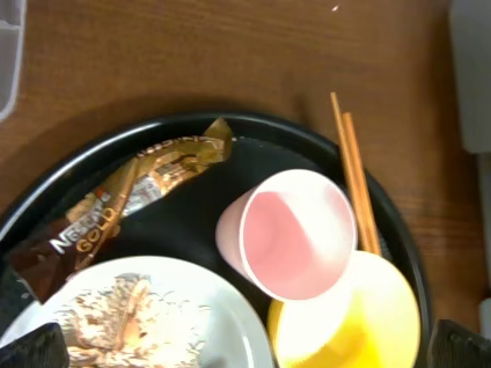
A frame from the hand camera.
Moving forward 9 cm along where it's aimed, does the hand stay short of the plate near [235, 362]? Reply YES or NO.
Answer:
YES.
Camera view: the round black tray near [169, 229] left or right of the gripper?
Answer:
I'd say left.
What is the depth gap between the gripper fingertips and the pink cup near [287, 236], along the approach direction only?
Answer:
Looks like 17.6 cm.
Robot self-check: advance 12 cm in gripper direction; still short of the round black tray near [169, 229]? Reply YES or NO.
Answer:
YES.
Figure out whether the pink cup near [287, 236] lies left or right of the hand.
Answer:
That's right.
